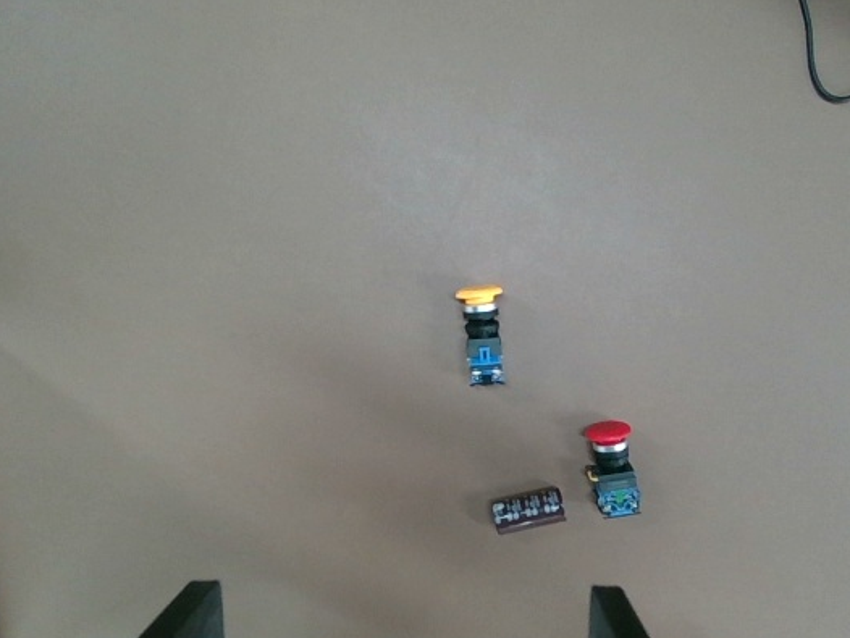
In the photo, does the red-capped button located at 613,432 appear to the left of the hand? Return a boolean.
false
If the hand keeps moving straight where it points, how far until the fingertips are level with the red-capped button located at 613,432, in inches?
14.3
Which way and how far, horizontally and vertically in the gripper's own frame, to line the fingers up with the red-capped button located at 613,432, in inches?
5.9 right, then 1.3 down
